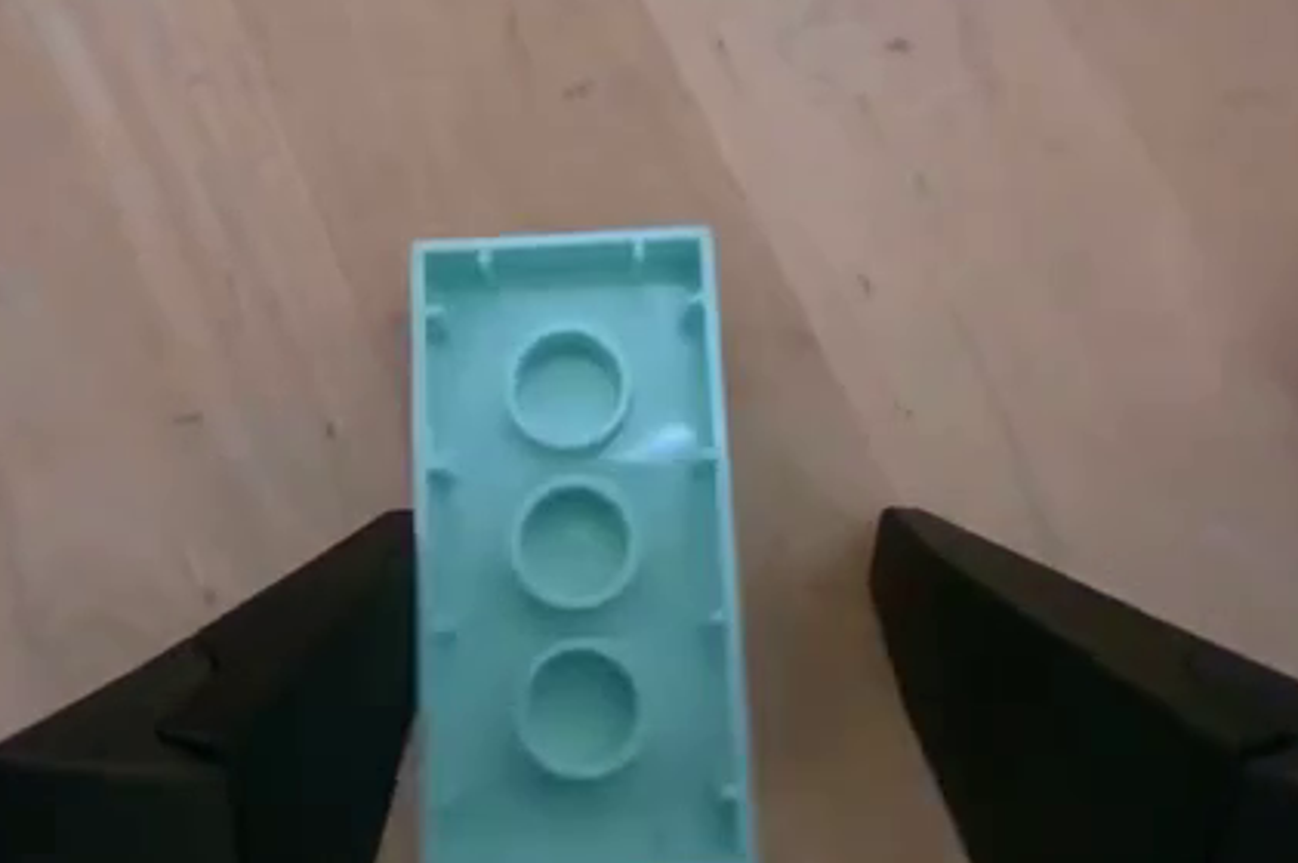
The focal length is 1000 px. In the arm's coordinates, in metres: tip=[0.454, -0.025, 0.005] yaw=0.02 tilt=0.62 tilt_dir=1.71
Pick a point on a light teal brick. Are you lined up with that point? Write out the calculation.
Light teal brick: pixel (575, 550)
Spot straight below the gripper: (650, 546)
Error right in the image ≈ -0.007 m
Error up in the image ≈ -0.001 m
Image right, in the arm's axes = (cos(yaw), sin(yaw)) = (cos(0.02), sin(0.02)) = (1.000, 0.020)
Image up, in the arm's axes = (-sin(yaw), cos(yaw)) = (-0.020, 1.000)
Move = error right × image right + error up × image up = -0.007 × (1.000, 0.020) + (-0.001) × (-0.020, 1.000) = (-0.007, -0.001) m
Target = tip + move = (0.454, -0.025) + (-0.007, -0.001) = (0.447, -0.026) m
Length of the move = √((-0.007)² + (-0.001)²) = 0.007 m
Lined up (within 0.02 m)? 0.007 < 0.02, so yes
